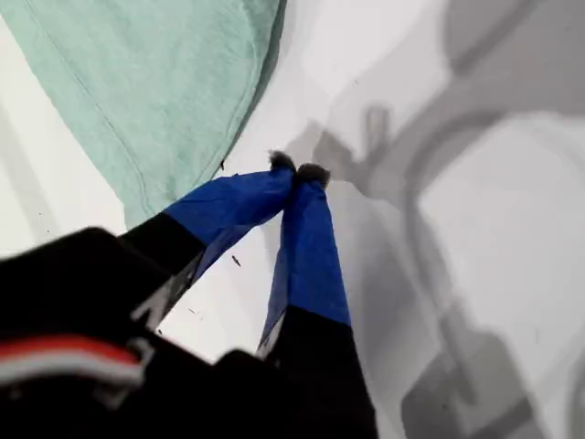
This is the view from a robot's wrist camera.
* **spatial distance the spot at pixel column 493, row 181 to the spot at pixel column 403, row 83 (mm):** 41
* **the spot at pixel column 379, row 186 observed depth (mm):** 156
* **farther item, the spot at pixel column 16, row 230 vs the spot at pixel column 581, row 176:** spot at pixel column 16, row 230
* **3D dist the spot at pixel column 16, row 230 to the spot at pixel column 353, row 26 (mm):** 349
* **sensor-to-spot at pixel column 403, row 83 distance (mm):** 142
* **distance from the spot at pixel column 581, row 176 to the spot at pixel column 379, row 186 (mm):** 58
